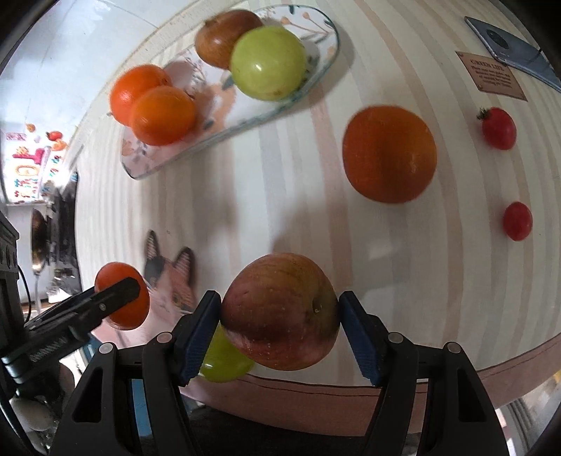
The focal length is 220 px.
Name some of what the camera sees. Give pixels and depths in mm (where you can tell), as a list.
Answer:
- glossy glass plate (329, 59)
- green fruit (224, 359): 135 mm
- green apple (268, 63): 101 mm
- matt striped tablecloth (403, 280): 125 mm

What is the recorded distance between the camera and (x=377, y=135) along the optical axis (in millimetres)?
84

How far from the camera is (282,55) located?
98mm

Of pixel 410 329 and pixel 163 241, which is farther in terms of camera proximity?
pixel 163 241

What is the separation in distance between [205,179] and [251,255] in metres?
0.083

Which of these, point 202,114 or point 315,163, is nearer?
point 315,163

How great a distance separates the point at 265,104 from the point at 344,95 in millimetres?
61

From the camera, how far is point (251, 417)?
0.594ft

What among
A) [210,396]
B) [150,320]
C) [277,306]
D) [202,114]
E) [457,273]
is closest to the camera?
[277,306]

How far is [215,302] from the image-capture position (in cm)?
10.2

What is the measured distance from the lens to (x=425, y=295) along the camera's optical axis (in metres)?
0.118

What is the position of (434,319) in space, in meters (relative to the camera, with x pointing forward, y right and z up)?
(0.115, 0.108, -0.056)

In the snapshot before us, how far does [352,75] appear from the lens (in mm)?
128

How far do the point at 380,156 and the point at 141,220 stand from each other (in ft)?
0.861

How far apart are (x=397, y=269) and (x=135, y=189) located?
305mm

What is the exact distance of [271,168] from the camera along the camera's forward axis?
15.9 centimetres

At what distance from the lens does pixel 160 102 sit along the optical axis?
0.455ft

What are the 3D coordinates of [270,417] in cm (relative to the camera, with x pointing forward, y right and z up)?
(17.1, -0.9, -19.0)
